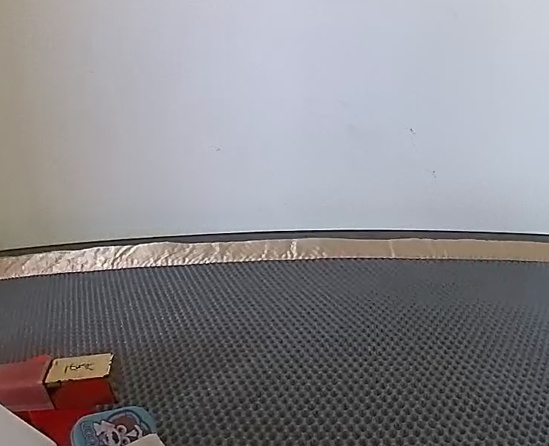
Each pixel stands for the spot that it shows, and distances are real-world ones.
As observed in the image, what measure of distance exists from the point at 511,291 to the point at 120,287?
37.0 centimetres

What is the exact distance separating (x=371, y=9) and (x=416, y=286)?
0.946ft

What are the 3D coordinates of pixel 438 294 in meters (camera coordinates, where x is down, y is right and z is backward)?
(0.059, 0.143, -0.381)

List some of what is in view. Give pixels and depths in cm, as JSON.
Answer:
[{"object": "grey-matted table", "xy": [384, 372], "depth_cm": 28.7}]

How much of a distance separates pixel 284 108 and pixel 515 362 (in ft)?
1.116

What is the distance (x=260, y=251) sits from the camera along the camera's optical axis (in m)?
0.483

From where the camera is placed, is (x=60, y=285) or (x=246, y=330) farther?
(x=60, y=285)

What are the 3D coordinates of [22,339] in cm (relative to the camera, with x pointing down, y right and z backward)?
(9.0, -22.0, -35.0)

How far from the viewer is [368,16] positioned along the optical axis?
44.6 cm

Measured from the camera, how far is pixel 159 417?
0.844 feet

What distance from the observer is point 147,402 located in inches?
10.65

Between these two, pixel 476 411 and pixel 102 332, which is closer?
pixel 476 411

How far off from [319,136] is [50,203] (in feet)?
1.158

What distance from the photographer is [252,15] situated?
1.510 ft

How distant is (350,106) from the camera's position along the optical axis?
1.575 feet

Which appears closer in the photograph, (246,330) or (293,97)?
(246,330)

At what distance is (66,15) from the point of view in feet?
1.571

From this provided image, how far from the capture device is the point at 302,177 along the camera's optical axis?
514 mm
